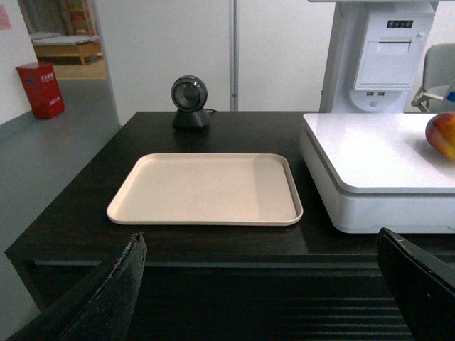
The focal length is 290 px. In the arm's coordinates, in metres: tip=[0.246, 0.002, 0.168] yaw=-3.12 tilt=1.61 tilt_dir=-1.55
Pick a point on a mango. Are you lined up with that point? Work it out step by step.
Mango: at (443, 135)
Spot straight below the gripper: below the picture
Gap right in the picture ≈ 0.288 m
Gap up in the picture ≈ 0.302 m
Picture right, in the arm's axes = (cos(yaw), sin(yaw)) = (cos(-3.12), sin(-3.12)) = (-1.000, -0.022)
Picture up, in the arm's axes = (-sin(yaw), cos(yaw)) = (0.022, -1.000)
Move = gap right × picture right + gap up × picture up = 0.288 × (-1.000, -0.022) + 0.302 × (0.022, -1.000) = (-0.281, -0.308) m
Goal = tip + move = (0.246, 0.002) + (-0.281, -0.308) = (-0.035, -0.306) m
Length of the move = √((-0.281)² + (-0.308)²) = 0.417 m
Lined up (within 0.02 m)? 0.417 ≥ 0.02, so no
